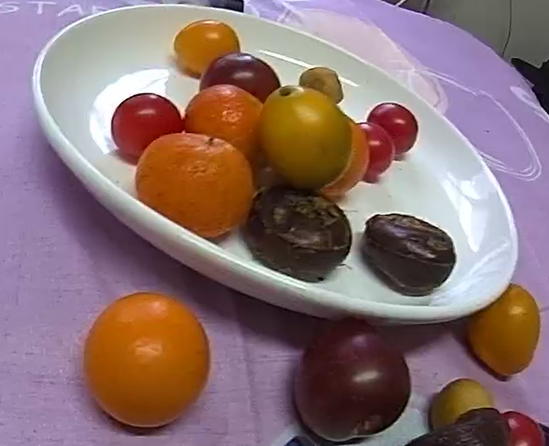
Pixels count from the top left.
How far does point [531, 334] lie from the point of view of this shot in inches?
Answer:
8.5 inches
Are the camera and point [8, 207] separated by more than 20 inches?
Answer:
no
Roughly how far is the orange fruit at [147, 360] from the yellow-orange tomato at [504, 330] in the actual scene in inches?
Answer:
6.4 inches
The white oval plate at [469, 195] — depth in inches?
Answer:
11.8 inches
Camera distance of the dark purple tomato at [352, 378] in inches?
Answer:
6.0 inches
